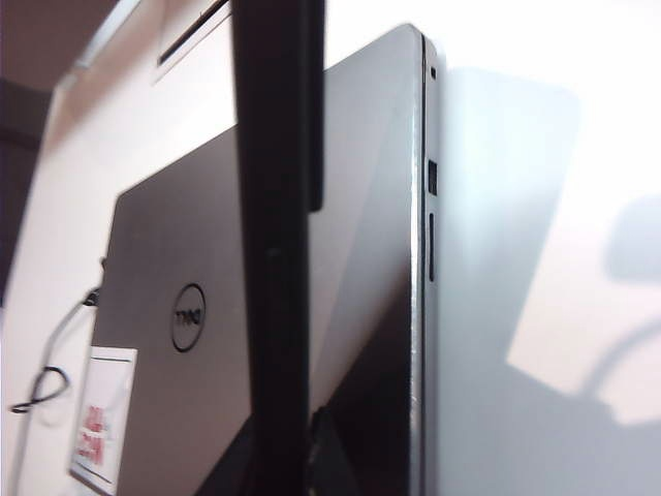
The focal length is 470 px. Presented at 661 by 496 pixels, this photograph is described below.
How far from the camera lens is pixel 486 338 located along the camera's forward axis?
0.513ft

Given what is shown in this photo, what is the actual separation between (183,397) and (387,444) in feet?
0.477

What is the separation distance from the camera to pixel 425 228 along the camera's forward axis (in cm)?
16.8

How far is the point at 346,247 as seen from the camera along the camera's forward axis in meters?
0.189

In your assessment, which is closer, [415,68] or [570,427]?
[570,427]

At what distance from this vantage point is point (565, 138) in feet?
0.500

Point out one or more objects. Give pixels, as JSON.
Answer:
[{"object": "phone", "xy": [271, 228]}]

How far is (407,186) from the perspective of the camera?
0.564 feet

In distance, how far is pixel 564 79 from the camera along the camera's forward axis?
0.514 ft

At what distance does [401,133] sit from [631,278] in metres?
0.091

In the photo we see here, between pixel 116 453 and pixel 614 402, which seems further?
pixel 116 453

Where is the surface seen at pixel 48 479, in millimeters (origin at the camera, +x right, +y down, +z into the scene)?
(-270, 219, 439)

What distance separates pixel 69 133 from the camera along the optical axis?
0.702 metres

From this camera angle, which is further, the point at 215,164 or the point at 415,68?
the point at 215,164

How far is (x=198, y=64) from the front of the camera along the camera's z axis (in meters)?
0.394

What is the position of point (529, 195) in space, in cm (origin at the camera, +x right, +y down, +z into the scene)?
(6.4, -1.7, 15.7)

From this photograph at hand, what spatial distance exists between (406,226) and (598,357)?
0.071 m

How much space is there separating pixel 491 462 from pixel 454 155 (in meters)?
0.109
